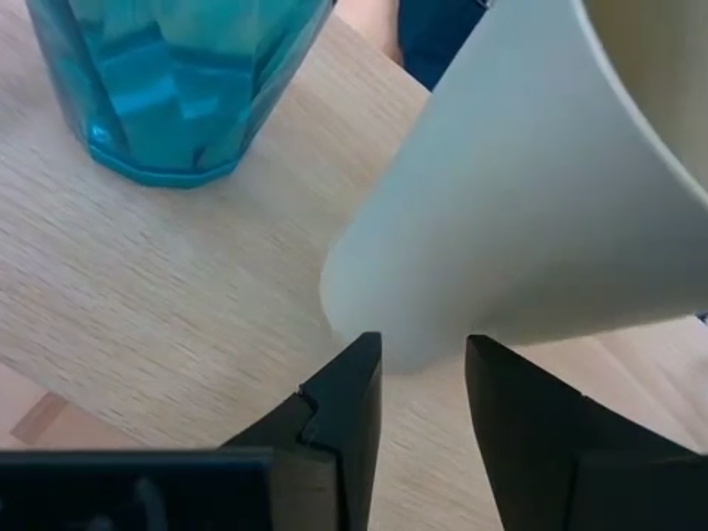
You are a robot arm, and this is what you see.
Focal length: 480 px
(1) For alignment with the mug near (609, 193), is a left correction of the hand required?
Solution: no
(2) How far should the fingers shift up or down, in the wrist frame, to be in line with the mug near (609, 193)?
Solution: In the gripper's own frame, the mug near (609, 193)'s up/down displacement from the approach line is 42 millimetres up.
